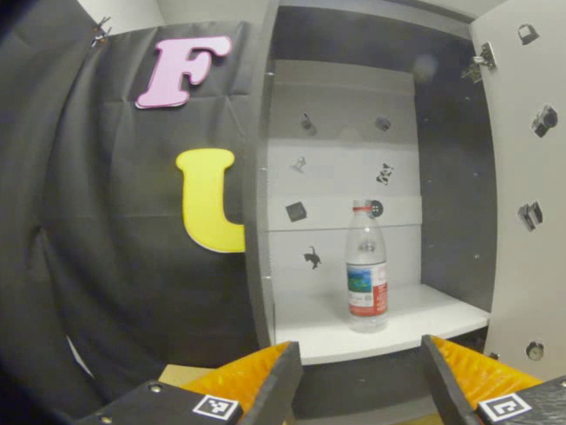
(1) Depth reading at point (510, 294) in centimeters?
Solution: Around 28.7 cm.
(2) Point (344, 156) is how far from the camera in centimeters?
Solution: Around 58.3 cm.
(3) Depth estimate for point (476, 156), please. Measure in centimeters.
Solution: Around 37.5 cm.
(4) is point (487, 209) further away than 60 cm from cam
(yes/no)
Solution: No.
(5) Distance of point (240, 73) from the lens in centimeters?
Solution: Around 79.3 cm.
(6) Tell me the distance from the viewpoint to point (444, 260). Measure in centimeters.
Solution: Around 48.9 cm.
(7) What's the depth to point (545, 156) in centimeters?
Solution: Around 22.0 cm.
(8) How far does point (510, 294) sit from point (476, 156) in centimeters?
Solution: Around 26.8 cm.
